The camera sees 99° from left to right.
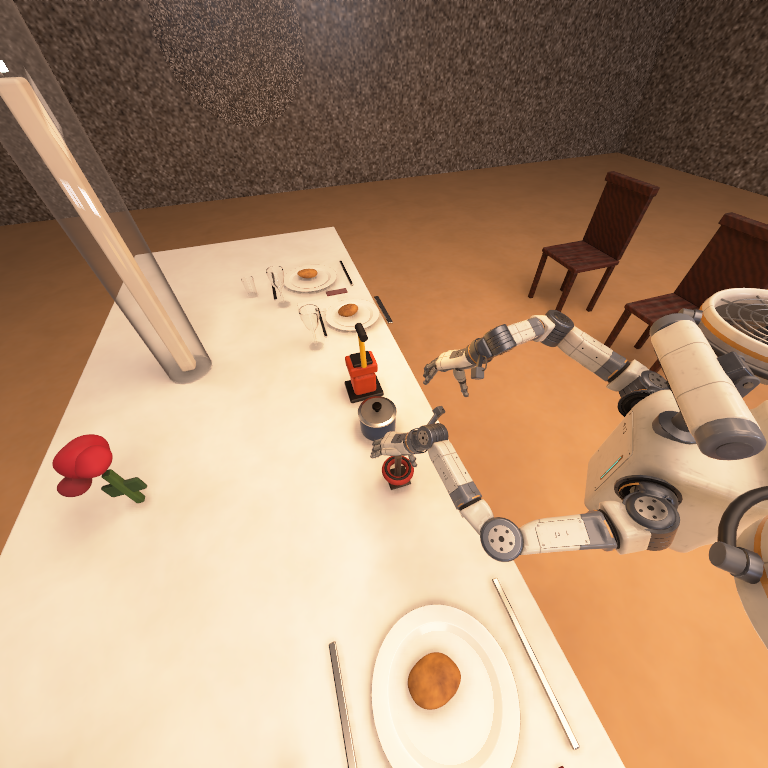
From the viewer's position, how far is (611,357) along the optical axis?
841mm

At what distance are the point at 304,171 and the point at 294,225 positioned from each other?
1.538m

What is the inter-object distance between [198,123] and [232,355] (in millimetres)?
4936

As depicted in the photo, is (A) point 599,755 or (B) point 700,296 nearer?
(A) point 599,755

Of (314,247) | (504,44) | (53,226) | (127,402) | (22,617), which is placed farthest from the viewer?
(504,44)

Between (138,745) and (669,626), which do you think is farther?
(669,626)

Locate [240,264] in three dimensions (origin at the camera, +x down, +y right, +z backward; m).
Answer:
(-0.776, -0.932, -2.124)

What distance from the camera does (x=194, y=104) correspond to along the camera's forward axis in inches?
172.06

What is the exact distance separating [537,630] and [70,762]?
1037 millimetres

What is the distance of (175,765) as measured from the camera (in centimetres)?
66.2

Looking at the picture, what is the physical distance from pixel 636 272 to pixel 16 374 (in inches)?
222.16

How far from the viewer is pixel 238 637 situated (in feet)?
2.630

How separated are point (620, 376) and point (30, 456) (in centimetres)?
307.0

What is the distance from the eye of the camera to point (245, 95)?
175.55 inches

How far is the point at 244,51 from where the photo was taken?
4177 mm

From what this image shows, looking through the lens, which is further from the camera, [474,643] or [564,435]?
[564,435]

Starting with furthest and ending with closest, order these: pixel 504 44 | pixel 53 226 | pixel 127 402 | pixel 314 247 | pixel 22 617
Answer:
1. pixel 504 44
2. pixel 53 226
3. pixel 314 247
4. pixel 127 402
5. pixel 22 617

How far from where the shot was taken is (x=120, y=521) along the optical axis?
1.001 m

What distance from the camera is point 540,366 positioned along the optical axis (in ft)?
8.135

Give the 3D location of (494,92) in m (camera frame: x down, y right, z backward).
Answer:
(-4.735, 1.795, -5.314)

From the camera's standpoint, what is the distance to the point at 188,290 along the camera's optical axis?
6.287ft

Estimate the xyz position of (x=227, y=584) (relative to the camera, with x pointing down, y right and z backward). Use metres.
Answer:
(0.539, -0.421, -0.880)

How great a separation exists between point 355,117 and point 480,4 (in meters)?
2.190
